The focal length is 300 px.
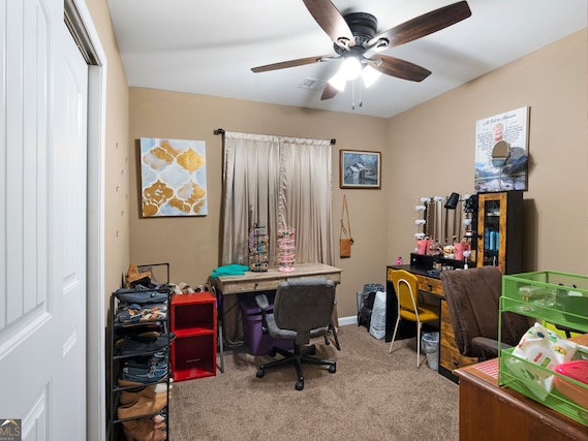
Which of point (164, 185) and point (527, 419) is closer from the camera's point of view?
point (527, 419)

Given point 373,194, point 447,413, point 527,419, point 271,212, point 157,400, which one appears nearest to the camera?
point 527,419

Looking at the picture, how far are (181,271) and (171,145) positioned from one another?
1.31 meters

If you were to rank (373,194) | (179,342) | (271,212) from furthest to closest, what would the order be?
1. (373,194)
2. (271,212)
3. (179,342)

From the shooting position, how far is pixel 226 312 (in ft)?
10.7

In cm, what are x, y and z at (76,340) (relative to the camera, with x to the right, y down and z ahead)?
(-104, 57, 142)

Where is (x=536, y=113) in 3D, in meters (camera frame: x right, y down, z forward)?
(1.91, -0.85, 2.44)

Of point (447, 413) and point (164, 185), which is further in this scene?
point (164, 185)

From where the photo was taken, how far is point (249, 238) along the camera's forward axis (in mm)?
3291

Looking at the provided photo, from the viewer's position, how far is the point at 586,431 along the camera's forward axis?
0.79 metres

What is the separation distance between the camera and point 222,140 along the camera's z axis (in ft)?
10.8

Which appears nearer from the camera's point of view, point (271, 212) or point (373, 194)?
point (271, 212)

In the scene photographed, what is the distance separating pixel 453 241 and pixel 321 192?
4.93 feet

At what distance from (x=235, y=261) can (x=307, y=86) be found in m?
1.98

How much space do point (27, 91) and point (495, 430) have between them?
1.62 metres

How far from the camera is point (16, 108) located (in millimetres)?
662

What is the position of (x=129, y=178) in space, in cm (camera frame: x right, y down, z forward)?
(-162, -42, 293)

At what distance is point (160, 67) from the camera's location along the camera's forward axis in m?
2.60

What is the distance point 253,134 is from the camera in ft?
11.1

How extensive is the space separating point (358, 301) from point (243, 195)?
6.59 feet

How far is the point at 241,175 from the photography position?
331cm

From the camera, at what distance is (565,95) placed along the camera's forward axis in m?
2.26

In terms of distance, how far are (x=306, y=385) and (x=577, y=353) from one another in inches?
77.9
